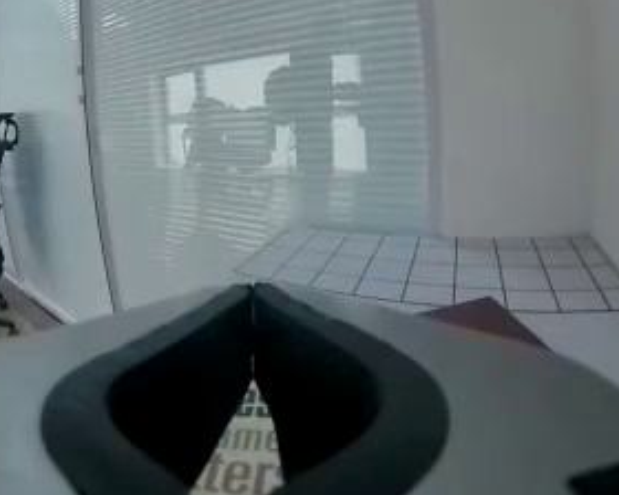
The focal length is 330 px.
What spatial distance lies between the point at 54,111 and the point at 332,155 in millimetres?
1108

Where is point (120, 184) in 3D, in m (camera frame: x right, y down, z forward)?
(-0.599, -0.171, 0.952)

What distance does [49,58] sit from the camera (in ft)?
2.923

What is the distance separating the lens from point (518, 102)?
1.614ft

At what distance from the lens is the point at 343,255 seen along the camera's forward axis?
605 millimetres

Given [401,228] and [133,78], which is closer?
[401,228]

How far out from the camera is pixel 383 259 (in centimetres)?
58.0

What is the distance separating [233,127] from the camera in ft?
2.358

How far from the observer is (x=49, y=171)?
3.650 ft

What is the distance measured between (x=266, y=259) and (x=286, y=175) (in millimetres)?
209

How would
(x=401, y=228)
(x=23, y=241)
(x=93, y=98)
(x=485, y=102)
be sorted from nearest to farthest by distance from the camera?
(x=485, y=102) < (x=401, y=228) < (x=93, y=98) < (x=23, y=241)

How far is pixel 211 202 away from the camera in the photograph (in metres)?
0.825

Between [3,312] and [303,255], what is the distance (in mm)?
1846

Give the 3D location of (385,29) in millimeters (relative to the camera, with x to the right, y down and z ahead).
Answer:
(155, -384, 522)

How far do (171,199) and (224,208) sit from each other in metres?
0.185

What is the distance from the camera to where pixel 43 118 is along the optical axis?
1024 mm

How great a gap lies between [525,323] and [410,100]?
0.402 meters

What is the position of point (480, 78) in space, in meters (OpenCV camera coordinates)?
(0.303, -0.263, 0.496)

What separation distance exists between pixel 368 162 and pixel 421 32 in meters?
0.265

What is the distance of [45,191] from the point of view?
3.863 ft

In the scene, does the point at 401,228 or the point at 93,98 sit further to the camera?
the point at 93,98

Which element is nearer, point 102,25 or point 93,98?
point 102,25

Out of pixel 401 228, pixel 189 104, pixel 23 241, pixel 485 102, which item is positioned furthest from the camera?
pixel 23 241
